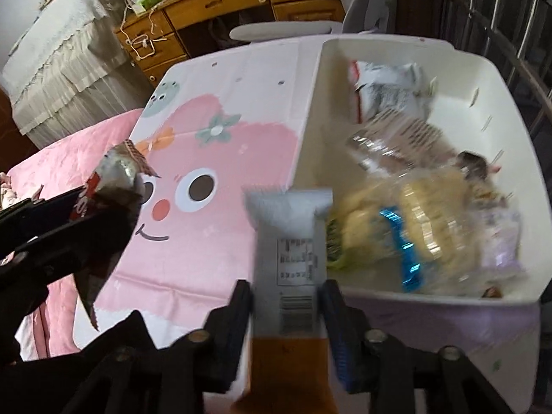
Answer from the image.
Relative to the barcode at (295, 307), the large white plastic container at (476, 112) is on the right in the image.
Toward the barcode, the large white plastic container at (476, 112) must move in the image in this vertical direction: down.
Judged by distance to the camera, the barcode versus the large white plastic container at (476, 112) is closer.
